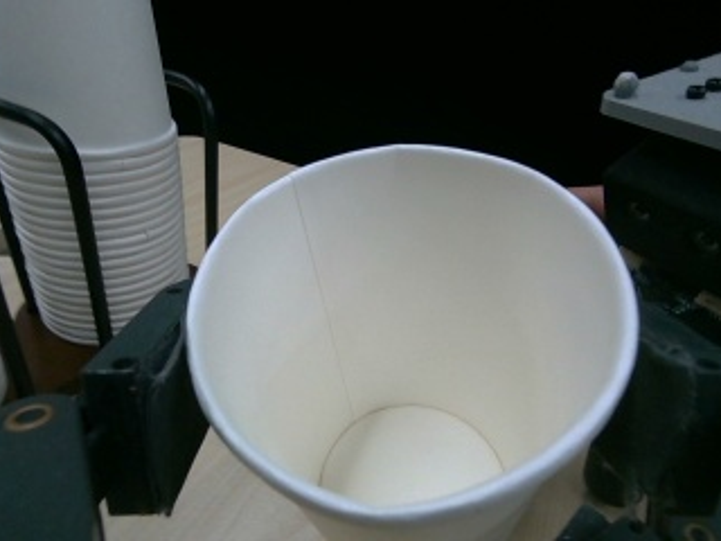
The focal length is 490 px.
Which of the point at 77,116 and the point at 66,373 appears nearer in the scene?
the point at 77,116

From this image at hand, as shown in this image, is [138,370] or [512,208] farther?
[512,208]

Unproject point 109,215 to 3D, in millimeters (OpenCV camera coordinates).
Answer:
(-107, -23, 203)

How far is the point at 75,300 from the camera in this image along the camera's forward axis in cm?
21.9

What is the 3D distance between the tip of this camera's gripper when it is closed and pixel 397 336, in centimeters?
1.3

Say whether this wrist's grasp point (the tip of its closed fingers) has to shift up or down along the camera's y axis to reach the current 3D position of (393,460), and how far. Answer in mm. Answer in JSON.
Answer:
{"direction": "down", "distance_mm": 44}

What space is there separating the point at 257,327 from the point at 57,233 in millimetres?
156

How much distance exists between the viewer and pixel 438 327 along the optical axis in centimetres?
11.4

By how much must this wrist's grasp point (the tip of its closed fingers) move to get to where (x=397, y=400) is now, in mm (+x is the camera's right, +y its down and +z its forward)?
(3, 31, 29)

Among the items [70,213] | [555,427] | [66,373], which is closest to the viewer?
[555,427]

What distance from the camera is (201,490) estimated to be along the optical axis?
0.631 feet

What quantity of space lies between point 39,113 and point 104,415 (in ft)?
0.481

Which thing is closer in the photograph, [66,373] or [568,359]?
[568,359]

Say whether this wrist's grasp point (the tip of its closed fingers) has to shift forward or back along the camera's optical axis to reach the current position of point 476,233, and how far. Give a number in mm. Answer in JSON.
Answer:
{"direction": "back", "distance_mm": 19}

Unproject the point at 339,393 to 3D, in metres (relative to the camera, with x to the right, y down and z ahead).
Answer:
(-0.006, 0.033, 0.129)

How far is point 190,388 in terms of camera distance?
0.254 ft

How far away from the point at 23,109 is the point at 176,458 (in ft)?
0.495

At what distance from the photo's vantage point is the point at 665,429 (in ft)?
0.222

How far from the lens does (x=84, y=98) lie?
0.181m

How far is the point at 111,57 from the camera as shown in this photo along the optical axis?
18.1cm

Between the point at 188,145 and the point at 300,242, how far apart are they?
17.59 inches

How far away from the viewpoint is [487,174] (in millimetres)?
86

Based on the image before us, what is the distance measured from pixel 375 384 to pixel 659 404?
3.07 inches

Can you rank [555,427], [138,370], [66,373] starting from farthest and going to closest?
[66,373] → [555,427] → [138,370]

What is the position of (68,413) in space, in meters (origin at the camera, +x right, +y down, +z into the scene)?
(-0.038, 0.018, 0.061)

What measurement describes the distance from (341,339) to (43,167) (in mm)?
149

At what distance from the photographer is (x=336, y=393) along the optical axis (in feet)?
0.422
